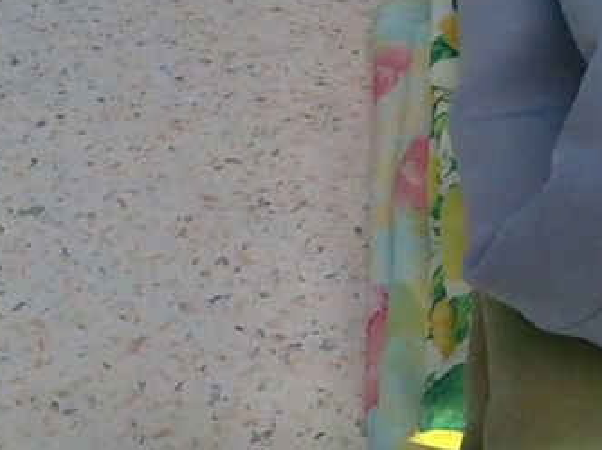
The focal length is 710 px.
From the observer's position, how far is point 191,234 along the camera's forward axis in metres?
0.21

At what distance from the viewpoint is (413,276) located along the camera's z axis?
16.6 centimetres

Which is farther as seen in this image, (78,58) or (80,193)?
(78,58)

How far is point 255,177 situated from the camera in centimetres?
22.2

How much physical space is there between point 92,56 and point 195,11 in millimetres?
44

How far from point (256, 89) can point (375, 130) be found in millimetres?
48

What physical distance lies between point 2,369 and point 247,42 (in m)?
0.15

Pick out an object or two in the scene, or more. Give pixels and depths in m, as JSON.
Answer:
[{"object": "floral skirt", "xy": [442, 251], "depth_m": 0.147}, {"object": "olive skirt", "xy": [565, 427], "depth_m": 0.097}, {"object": "patchwork skirt", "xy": [393, 373], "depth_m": 0.152}]

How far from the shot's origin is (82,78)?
10.01 inches

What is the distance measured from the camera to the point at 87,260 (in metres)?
0.20

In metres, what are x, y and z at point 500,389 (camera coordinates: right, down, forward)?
(0.030, 0.024, 0.102)

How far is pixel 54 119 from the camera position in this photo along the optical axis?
0.789ft

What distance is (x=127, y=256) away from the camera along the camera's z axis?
0.665 ft

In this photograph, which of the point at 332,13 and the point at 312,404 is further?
the point at 332,13

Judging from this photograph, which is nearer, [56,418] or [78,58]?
[56,418]

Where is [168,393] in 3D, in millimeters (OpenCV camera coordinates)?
(-33, 42, 174)

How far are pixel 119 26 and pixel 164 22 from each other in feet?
0.06

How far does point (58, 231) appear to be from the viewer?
8.23 inches
